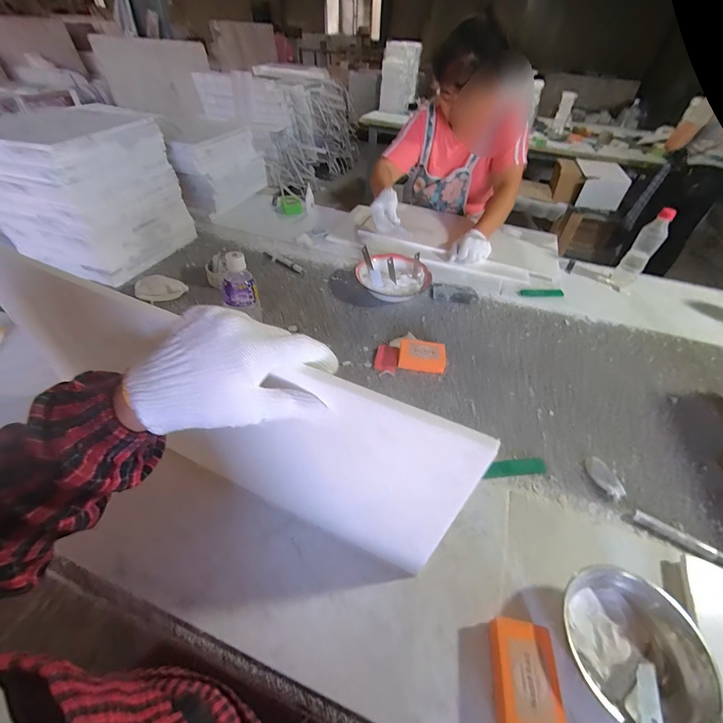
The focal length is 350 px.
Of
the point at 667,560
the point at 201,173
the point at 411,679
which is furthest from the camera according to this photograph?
the point at 201,173

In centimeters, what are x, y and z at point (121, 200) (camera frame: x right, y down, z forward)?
(-57.2, -38.5, 82.4)

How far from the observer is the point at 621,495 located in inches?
20.90

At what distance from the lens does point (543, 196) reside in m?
1.89

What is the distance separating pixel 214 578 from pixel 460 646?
11.76 inches

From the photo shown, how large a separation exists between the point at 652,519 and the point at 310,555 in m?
0.50

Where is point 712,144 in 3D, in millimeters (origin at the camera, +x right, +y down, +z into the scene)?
(1697, -1052, 1674)

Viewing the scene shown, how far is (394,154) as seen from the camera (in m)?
1.13

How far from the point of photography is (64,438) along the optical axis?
0.765 feet

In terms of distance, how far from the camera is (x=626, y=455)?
1.972ft

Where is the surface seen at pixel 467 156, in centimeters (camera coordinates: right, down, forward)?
(33.4, -64.7, 109.1)

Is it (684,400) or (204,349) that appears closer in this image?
(204,349)

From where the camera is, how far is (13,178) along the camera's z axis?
2.515 ft

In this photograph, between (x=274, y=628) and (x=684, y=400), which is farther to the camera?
(x=684, y=400)

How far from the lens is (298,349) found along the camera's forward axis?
0.26m

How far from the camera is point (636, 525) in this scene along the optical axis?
19.98 inches

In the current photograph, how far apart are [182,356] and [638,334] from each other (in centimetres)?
99.2

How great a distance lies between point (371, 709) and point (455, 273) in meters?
0.89

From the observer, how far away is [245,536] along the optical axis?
0.46m

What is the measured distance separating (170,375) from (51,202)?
0.83 m

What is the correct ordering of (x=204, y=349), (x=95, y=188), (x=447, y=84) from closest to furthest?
(x=204, y=349)
(x=95, y=188)
(x=447, y=84)

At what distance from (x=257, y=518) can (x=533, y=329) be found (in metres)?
0.72
